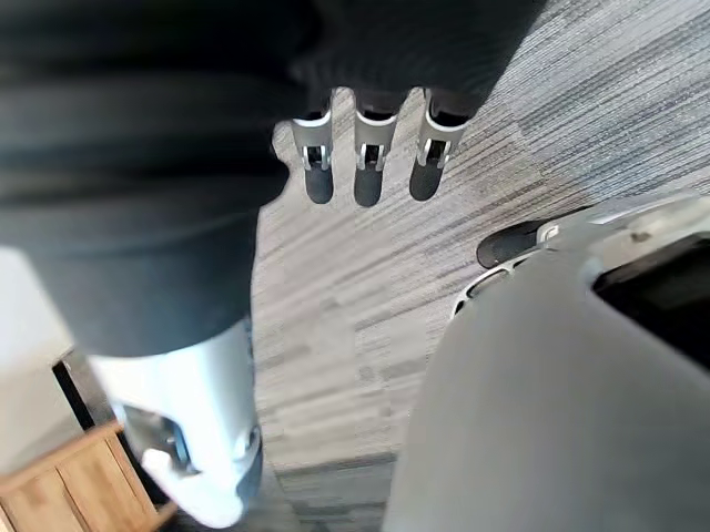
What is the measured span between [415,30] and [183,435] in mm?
90

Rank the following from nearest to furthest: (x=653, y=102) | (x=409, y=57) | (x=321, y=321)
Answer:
1. (x=409, y=57)
2. (x=653, y=102)
3. (x=321, y=321)

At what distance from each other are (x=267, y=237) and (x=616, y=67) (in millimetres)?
621

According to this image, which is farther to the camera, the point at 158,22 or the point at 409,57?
the point at 409,57

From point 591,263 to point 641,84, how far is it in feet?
1.50

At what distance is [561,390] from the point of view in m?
0.06

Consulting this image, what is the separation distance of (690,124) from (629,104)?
7.2 centimetres

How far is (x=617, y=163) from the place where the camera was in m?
0.43

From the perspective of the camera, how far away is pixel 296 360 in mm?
761

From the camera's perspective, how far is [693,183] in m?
0.41

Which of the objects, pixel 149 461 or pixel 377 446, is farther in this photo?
pixel 377 446

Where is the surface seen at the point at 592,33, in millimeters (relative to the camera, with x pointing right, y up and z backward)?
(314, 314, -419)

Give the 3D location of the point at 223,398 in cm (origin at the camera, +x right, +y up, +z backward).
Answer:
(-2.6, -2.5, -7.1)

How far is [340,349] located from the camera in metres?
0.70

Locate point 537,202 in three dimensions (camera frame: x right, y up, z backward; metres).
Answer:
(0.272, 0.109, -0.476)

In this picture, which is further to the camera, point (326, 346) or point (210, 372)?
point (326, 346)

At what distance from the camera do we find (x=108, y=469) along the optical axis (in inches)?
40.11

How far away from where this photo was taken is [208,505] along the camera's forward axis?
95 mm

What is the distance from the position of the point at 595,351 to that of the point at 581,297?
36mm

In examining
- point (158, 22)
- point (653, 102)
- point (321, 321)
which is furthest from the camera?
point (321, 321)

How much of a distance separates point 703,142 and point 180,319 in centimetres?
59.6

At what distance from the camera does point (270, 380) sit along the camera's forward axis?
0.81 meters

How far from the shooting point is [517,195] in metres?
0.48
